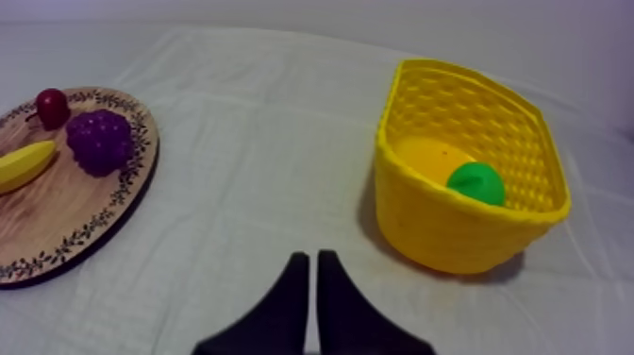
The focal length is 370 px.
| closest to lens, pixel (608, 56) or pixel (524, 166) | pixel (524, 166) |
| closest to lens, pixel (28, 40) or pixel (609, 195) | pixel (609, 195) |
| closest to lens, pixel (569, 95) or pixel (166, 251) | pixel (166, 251) |
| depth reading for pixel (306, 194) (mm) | 353 |
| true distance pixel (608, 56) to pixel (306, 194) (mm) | 620 |
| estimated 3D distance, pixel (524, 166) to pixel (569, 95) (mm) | 365 |
